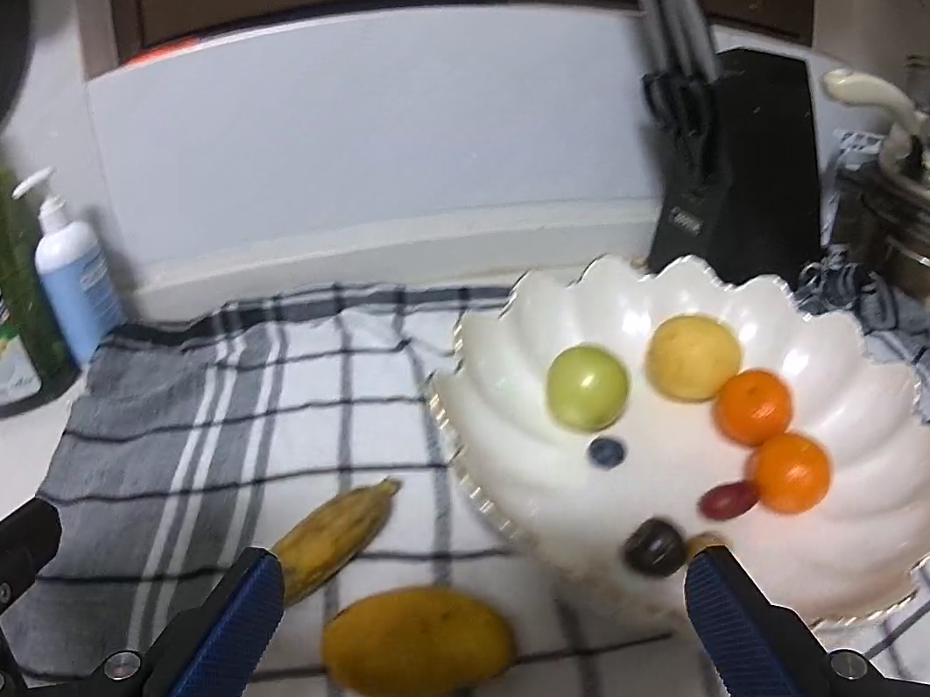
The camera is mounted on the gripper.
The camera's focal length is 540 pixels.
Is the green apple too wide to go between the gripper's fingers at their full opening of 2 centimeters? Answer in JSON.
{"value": true}
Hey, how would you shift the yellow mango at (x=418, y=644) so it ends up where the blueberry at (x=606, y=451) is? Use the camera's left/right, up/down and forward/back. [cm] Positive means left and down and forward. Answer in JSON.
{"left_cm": -9.1, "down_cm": -6.5, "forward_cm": 9.5}
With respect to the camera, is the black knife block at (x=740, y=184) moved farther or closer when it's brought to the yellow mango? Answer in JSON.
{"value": "closer"}
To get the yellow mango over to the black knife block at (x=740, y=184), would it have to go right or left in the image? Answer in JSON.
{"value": "right"}
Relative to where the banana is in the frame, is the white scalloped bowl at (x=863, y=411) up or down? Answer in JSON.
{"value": "up"}
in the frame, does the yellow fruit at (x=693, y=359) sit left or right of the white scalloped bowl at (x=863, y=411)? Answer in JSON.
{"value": "left"}
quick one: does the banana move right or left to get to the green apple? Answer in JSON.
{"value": "right"}
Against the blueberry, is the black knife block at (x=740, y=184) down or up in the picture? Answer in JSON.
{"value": "up"}
